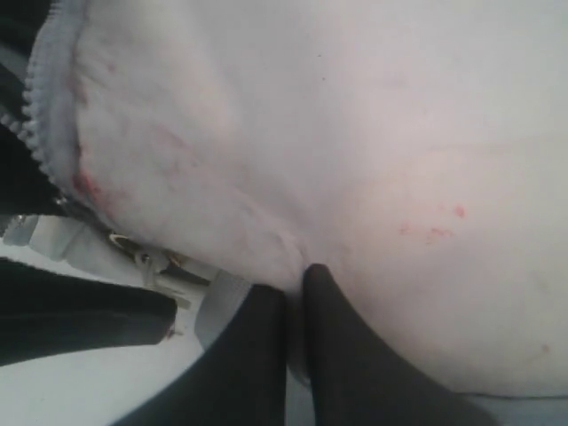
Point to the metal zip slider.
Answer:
[146,261]

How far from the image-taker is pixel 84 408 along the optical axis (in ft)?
0.832

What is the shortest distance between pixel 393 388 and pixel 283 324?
33mm

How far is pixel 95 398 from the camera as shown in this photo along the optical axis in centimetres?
25.3

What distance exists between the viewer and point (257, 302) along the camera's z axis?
9.6cm

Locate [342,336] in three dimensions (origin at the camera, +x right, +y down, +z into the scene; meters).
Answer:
(0.011, 0.027, 0.081)

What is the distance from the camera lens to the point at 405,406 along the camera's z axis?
0.193 ft

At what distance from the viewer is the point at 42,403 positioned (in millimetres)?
258

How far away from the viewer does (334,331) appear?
0.083 metres

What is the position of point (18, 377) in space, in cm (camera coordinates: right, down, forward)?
(-15.8, 11.0, 26.3)

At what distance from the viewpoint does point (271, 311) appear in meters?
0.092

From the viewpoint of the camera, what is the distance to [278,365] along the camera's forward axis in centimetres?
7.3

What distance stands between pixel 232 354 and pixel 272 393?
0.012 m
